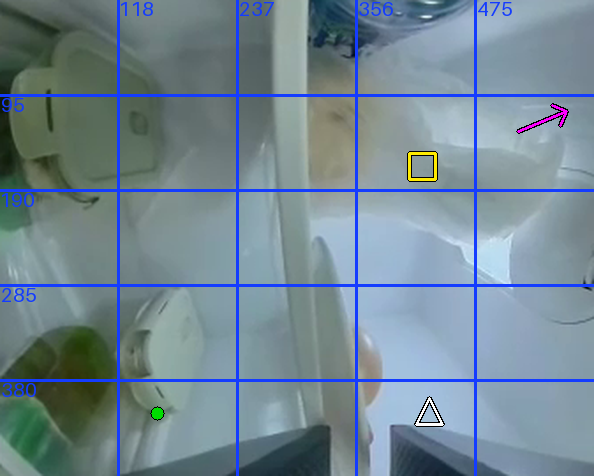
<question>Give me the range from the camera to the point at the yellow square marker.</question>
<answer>16.3 cm</answer>
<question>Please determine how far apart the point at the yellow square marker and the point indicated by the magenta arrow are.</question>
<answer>13.2 cm</answer>
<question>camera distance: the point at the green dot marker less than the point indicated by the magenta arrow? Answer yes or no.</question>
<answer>no</answer>
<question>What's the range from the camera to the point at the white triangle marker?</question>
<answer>22.3 cm</answer>
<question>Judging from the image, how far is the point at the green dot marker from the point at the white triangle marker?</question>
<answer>31.1 cm</answer>
